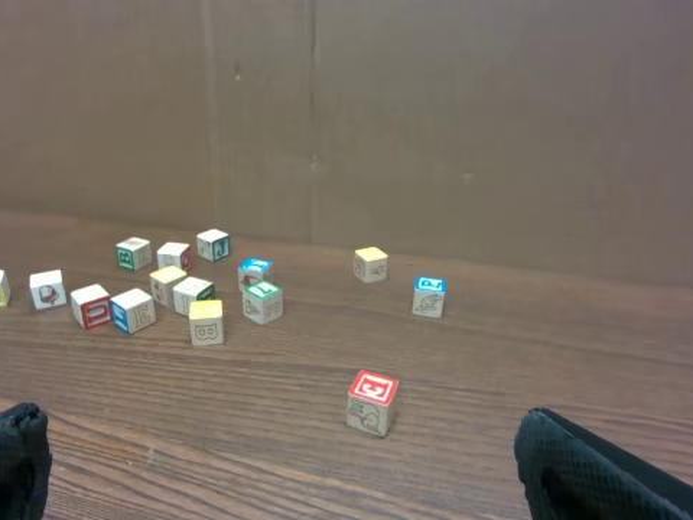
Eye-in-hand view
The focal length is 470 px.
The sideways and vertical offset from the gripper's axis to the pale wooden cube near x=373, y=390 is 0.056m to the right and 0.153m down.
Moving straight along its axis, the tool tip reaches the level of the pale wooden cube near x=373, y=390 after 0.193m.
